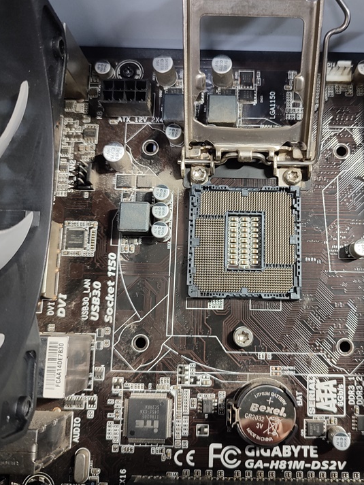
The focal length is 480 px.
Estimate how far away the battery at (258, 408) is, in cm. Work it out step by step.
Endpoints: (227, 413), (296, 413)
Real size ≈ 2.5 cm
Size in the image = 296 − 227 = 69 px
Depth = focal length × real size ÷ size in the image = 480 × 2.5 ÷ 69 = 17.4 cm
